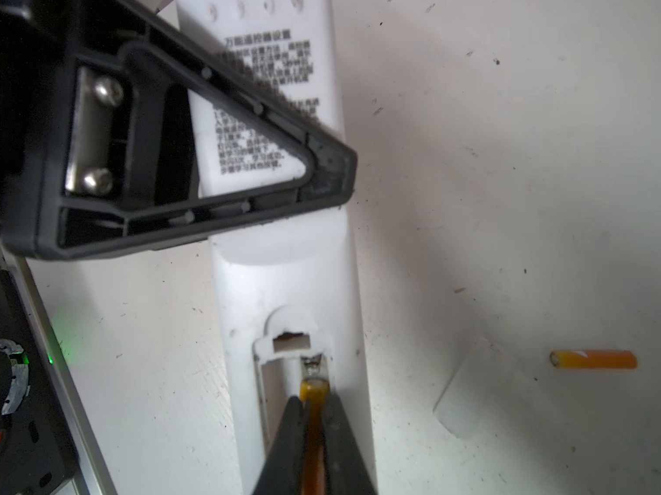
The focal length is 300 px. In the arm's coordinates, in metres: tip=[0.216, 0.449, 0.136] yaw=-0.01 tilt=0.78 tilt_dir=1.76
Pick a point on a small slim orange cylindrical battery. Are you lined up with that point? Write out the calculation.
Small slim orange cylindrical battery: at (564, 358)
Spot straight below the gripper: (344, 369)
Offset right in the image ~ 0.140 m
Offset up in the image ~ 0.008 m
Image right, in the arm's axes = (cos(yaw), sin(yaw)) = (cos(-0.01), sin(-0.01)) = (1.000, -0.010)
Image up, in the arm's axes = (-sin(yaw), cos(yaw)) = (0.010, 1.000)
Move = offset right * image right + offset up * image up = 0.140 * (1.000, -0.010) + 0.008 * (0.010, 1.000) = (0.140, 0.007) m
New position = tip + move = (0.216, 0.449) + (0.140, 0.007) = (0.356, 0.456) m
Length of the move = sqrt(0.140**2 + 0.007**2) = 0.140 m
Lined up (within 0.02 m)? 0.140 >= 0.02, so no
